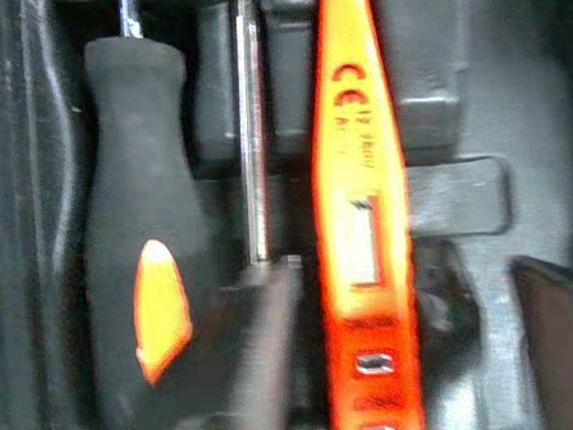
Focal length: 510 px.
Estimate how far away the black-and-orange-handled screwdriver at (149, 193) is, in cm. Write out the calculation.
Actual size ≈ 2.1 cm
Edges: (92, 197), (196, 191)
Size in the image = sqrt((196 - 92)^2 + (197 - 191)^2) = 104 px
Depth = focal length * actual size / size in the image = 510 * 2.1 / 104 = 10.3 cm
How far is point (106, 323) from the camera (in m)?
0.104
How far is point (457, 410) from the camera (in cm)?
11.8
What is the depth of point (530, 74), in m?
0.140
